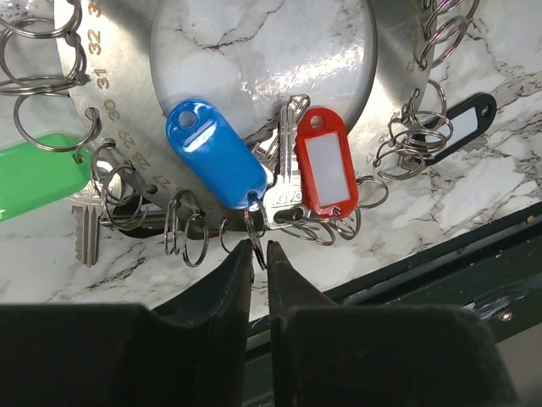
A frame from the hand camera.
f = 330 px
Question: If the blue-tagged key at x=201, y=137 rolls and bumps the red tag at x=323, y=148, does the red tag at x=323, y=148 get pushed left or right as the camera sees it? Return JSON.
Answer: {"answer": "right"}

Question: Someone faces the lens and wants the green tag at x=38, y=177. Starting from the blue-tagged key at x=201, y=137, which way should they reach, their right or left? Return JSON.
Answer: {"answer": "right"}

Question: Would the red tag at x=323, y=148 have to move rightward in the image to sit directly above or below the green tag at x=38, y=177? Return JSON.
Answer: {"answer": "no"}

